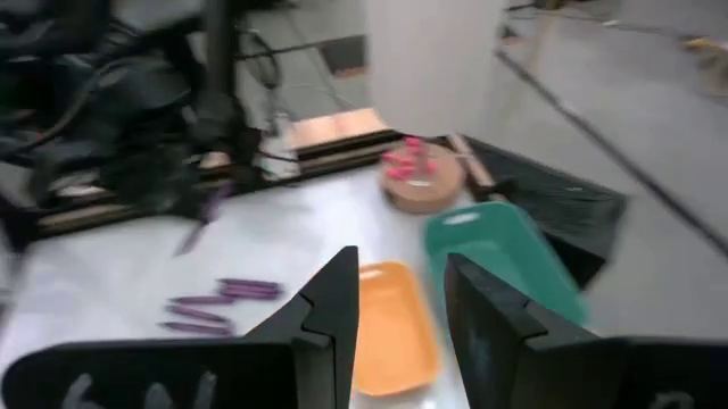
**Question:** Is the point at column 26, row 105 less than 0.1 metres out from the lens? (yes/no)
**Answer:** no

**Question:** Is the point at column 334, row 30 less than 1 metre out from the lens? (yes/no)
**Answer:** no

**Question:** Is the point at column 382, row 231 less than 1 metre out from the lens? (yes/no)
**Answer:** yes

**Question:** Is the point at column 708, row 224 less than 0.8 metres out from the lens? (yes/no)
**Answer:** no

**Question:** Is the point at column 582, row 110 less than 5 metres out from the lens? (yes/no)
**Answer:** yes

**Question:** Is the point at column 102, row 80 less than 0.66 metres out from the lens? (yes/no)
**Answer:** yes

